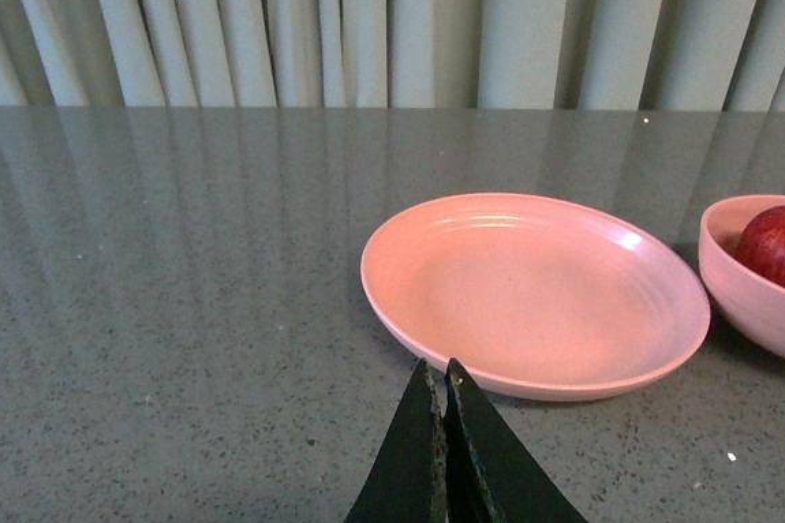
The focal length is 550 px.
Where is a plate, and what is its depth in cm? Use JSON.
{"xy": [559, 302], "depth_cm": 33.0}
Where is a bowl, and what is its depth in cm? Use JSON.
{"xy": [774, 316], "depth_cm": 25.7}
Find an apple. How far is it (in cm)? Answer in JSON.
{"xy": [777, 243], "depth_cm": 28.7}
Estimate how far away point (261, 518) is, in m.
0.21
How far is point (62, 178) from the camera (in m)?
0.51
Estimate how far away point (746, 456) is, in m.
0.24
